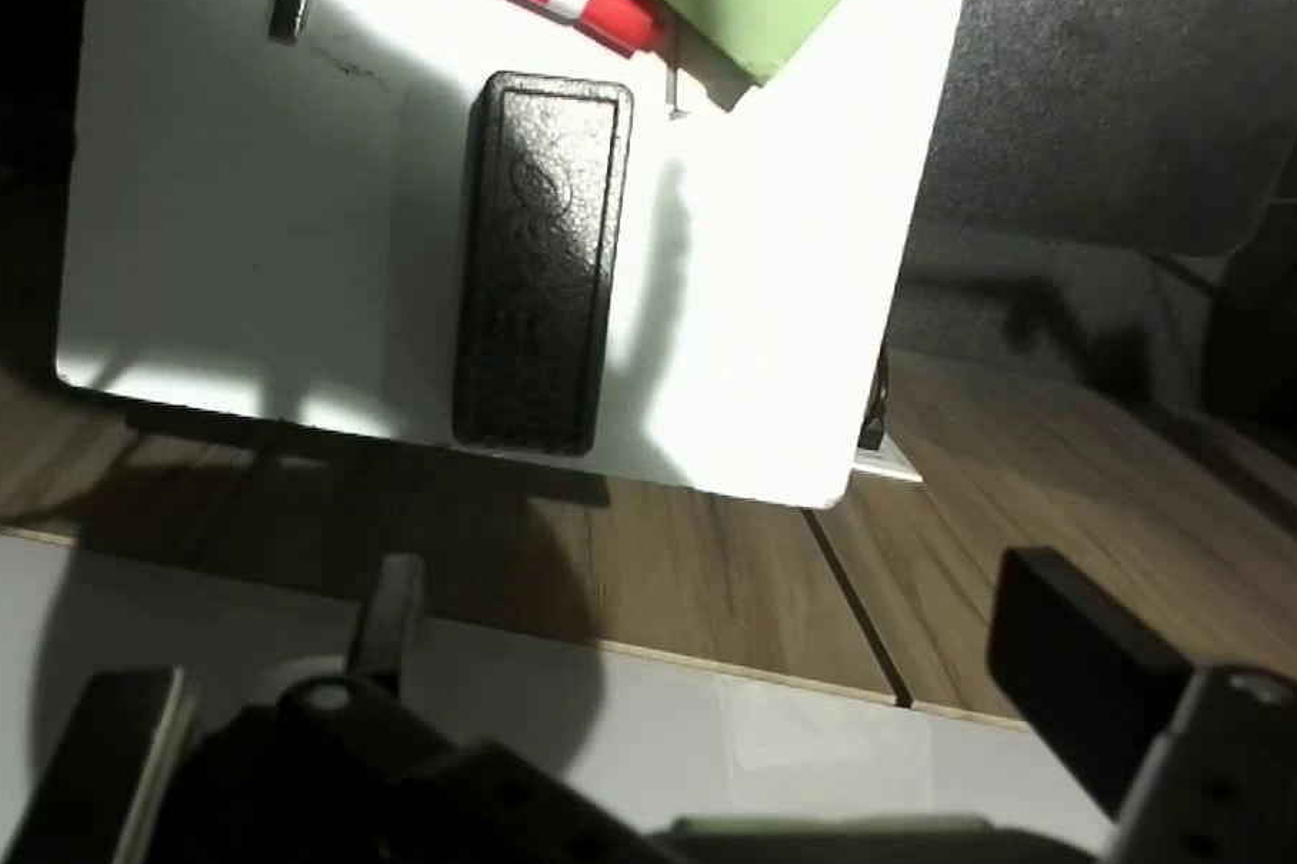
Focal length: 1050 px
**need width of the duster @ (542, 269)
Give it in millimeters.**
54

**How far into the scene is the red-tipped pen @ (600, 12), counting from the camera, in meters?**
0.350

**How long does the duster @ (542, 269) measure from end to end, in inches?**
5.2

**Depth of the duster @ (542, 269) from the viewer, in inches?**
15.0

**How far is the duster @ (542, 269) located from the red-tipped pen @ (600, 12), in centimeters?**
8.7

